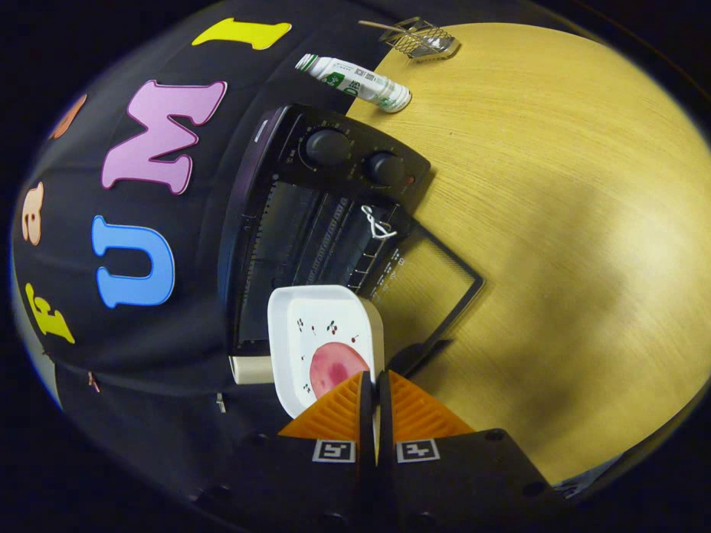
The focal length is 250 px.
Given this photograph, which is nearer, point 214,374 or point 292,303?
point 292,303

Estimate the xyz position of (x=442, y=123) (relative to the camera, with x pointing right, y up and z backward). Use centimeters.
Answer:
(10.7, 21.7, -26.4)

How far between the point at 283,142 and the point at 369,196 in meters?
0.105

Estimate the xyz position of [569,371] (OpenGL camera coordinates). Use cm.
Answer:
(17.6, -10.1, -13.3)

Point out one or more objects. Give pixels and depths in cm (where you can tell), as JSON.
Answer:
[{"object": "small wire basket", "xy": [419, 39]}, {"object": "desk", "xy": [573, 217], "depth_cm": 14.4}, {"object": "white square dish", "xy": [312, 324], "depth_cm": 21.4}, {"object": "toaster oven", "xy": [323, 209]}]

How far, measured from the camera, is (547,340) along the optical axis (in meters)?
0.158

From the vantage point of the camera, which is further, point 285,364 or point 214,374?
point 214,374

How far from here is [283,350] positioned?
0.242 meters

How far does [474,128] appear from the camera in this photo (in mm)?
224

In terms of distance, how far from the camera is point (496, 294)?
207mm

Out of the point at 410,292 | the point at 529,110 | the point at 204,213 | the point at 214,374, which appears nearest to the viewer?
the point at 529,110

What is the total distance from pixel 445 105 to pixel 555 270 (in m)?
0.278

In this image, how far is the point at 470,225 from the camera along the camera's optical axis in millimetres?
236

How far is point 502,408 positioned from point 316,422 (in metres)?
0.207

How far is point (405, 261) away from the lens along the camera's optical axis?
0.311 m

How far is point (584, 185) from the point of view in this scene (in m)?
0.131

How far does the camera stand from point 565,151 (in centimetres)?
14.0

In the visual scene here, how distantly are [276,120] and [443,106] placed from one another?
237 millimetres
